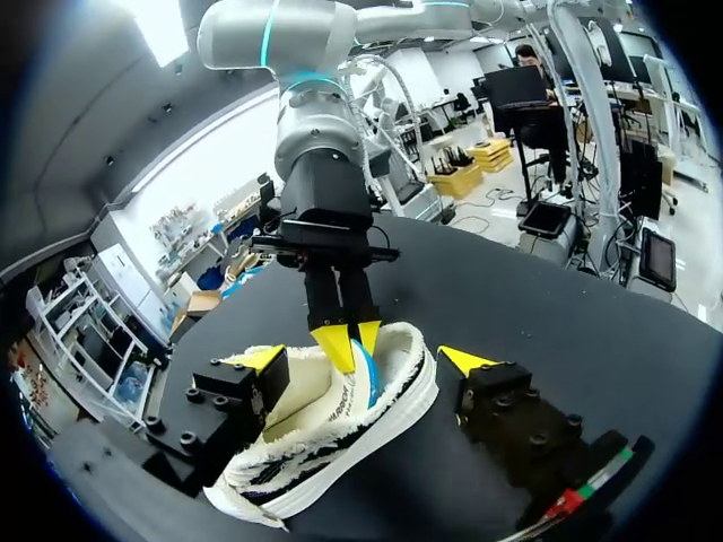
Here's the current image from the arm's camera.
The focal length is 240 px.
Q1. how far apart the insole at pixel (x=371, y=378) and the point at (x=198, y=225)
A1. As the crow flies, the insole at pixel (x=371, y=378) to the point at (x=198, y=225) is 4921 mm.

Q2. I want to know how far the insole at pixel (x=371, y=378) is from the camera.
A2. Relative to the camera, the insole at pixel (x=371, y=378) sits at a depth of 143 mm.

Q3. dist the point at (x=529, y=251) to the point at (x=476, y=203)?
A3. The point at (x=529, y=251) and the point at (x=476, y=203) are 1149 mm apart.

